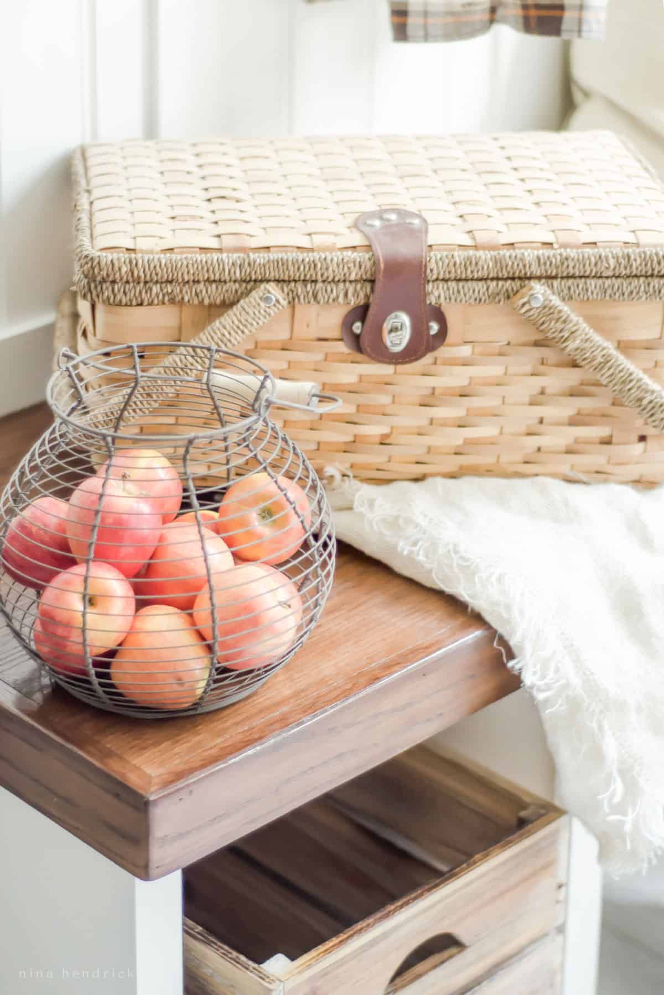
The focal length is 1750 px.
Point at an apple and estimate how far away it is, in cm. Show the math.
Pixel: (81, 613)
Edge pixels: (47, 663), (118, 570)
Span in the image = sqrt((118 - 47)^2 + (663 - 570)^2) = 117 px
Real span: about 7.5 cm
Depth = focal length * real span / span in the image = 1750 * 7.5 / 117 = 112.2 cm
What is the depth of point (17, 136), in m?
1.57
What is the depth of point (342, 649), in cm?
127.9
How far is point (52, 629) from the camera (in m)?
1.13
